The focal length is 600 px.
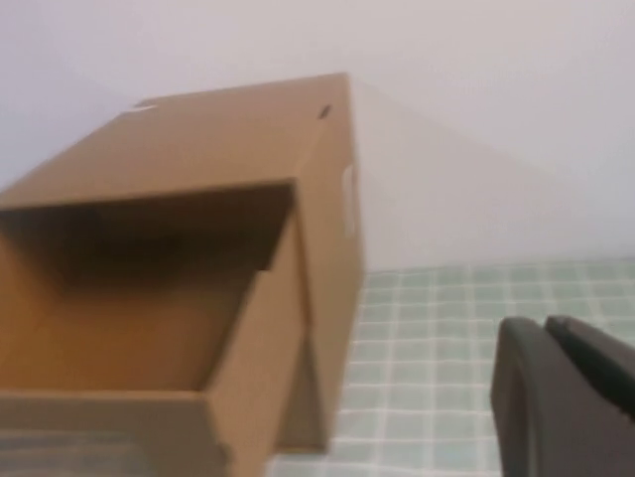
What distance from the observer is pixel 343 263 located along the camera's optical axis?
0.676 m

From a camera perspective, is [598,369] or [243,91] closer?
[598,369]

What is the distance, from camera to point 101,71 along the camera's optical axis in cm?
78.5

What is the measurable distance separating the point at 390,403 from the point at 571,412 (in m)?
0.569

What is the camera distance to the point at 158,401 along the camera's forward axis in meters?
0.318

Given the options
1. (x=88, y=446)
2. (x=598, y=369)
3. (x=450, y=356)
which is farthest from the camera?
(x=450, y=356)

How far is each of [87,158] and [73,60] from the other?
0.237 metres

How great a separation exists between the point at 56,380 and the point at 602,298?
61.2 cm

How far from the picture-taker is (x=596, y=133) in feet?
2.421

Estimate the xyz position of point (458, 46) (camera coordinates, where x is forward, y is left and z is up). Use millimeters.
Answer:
(711, -176, 234)

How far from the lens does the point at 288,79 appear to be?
75.8cm

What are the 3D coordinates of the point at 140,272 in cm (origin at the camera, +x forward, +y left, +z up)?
(63.3, 17.8, -2.9)

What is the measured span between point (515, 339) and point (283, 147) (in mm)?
456

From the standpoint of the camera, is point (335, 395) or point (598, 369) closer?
point (598, 369)

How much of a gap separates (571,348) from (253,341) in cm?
29.6

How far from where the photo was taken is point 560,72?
0.709 meters

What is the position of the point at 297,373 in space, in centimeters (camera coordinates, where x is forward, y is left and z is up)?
(53.3, 1.1, -11.4)

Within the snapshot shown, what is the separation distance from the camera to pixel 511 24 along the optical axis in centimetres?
69.1

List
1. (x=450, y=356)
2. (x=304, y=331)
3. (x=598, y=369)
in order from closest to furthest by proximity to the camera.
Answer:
(x=598, y=369) → (x=304, y=331) → (x=450, y=356)

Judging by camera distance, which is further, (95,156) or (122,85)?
(122,85)

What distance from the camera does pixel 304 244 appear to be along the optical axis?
496 millimetres

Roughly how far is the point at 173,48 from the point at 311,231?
1.243 feet

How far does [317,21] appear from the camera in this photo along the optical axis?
720 mm
